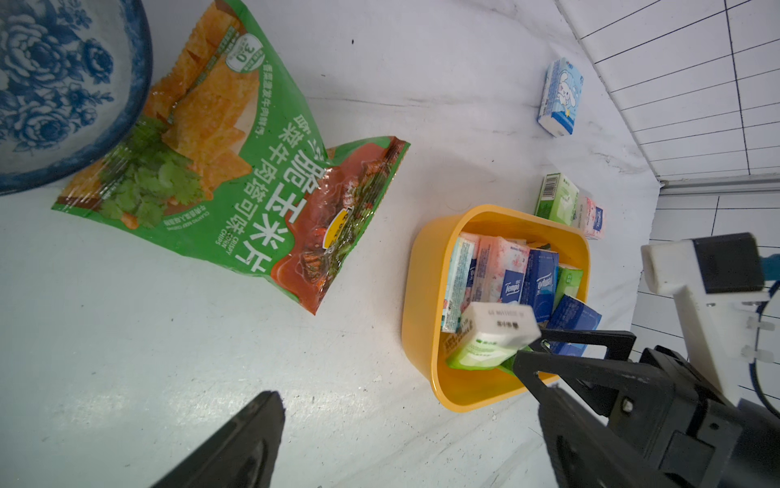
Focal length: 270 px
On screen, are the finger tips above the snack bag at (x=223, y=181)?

No.

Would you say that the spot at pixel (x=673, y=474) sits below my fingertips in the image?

Yes.

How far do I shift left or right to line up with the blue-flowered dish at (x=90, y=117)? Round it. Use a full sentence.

With respect to the gripper tips, the lateral displacement of the blue-flowered dish is 15 cm to the left.

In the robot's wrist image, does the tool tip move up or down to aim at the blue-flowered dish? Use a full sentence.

In the wrist camera frame, the gripper points at the blue-flowered dish by going up.

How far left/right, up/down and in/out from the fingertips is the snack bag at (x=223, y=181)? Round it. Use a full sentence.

For the jaws to reach the snack bag at (x=223, y=181), they need to travel 9 cm to the left, 5 cm up and 8 cm forward.

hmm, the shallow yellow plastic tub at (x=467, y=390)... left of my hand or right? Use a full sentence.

Measured against the claw, the shallow yellow plastic tub lies right.

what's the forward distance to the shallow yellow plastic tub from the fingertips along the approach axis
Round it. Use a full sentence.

The along-axis distance from the fingertips to the shallow yellow plastic tub works out to 10 cm.

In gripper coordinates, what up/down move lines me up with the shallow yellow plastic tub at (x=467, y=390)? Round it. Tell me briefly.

It's 14 cm down in the gripper's frame.

